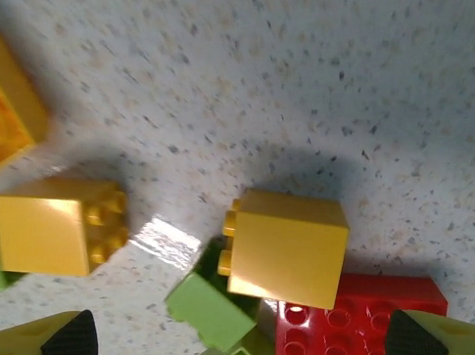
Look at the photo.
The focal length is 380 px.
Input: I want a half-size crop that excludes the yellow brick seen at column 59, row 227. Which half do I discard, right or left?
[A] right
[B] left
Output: [B] left
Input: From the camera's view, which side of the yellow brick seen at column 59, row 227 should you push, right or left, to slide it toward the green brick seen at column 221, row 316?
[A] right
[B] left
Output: [B] left
